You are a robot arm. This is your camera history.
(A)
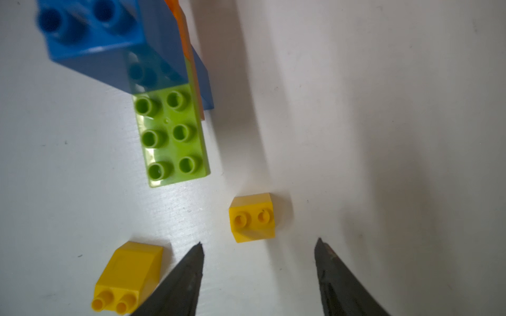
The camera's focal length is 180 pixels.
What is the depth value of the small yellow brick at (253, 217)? ~12.6 centimeters.
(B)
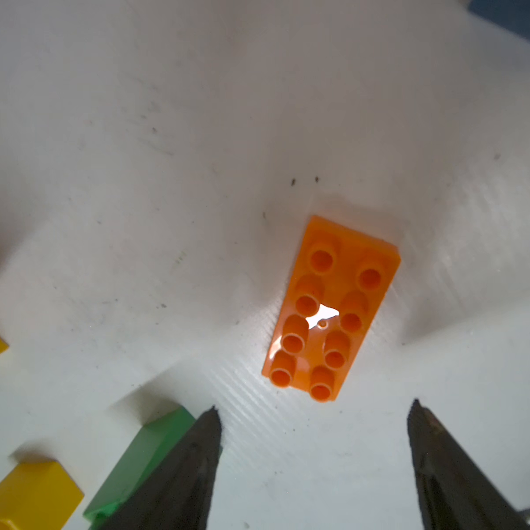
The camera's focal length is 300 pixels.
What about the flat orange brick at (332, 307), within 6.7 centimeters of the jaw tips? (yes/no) Yes.
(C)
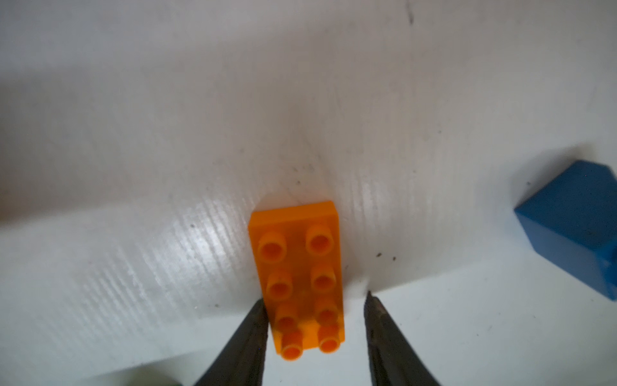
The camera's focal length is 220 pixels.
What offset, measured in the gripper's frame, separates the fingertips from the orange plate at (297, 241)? Left by 0.6 centimeters, up by 3.7 centimeters and forward by 0.0 centimeters.
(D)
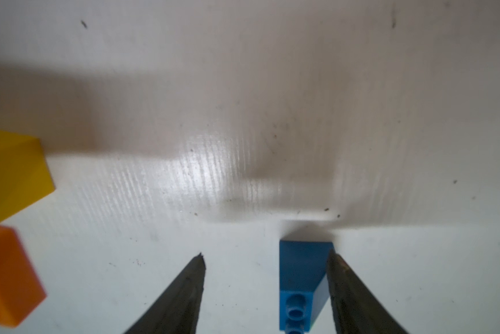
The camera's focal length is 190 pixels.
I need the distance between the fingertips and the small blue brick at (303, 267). ~2.4 centimeters.
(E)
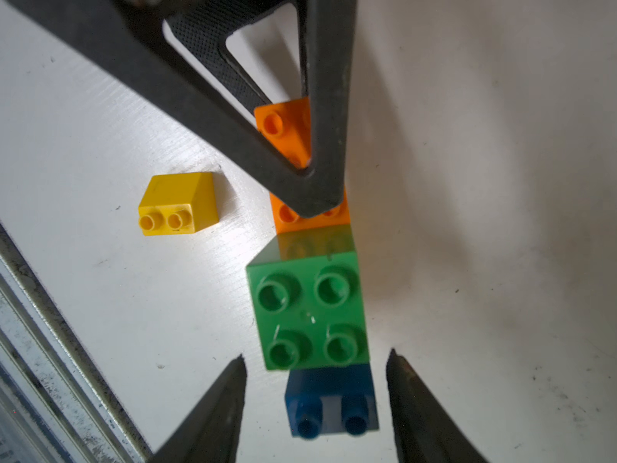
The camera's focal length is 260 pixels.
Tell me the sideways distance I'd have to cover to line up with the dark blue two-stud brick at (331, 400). Right by 0.7 centimeters.
